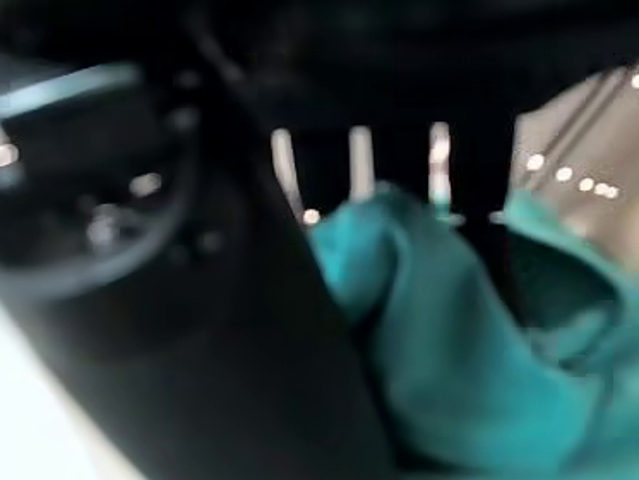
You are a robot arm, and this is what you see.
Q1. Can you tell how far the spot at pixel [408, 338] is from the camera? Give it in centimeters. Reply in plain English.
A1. The camera's distance to the spot at pixel [408, 338] comes out to 8.6cm.

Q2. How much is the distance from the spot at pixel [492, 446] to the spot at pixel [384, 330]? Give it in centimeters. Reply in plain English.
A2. From the spot at pixel [492, 446] to the spot at pixel [384, 330] it is 3.2cm.

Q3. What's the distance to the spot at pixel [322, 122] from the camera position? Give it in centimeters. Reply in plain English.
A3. Looking through the camera, the spot at pixel [322, 122] is about 7.5cm away.

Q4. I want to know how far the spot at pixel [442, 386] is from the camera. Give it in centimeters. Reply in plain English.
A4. From where the picture was taken, the spot at pixel [442, 386] is about 9.1cm away.

